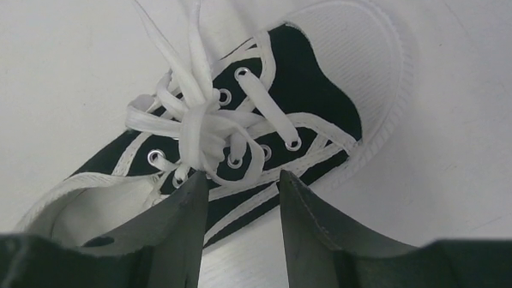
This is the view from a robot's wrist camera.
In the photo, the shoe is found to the right of the gripper.
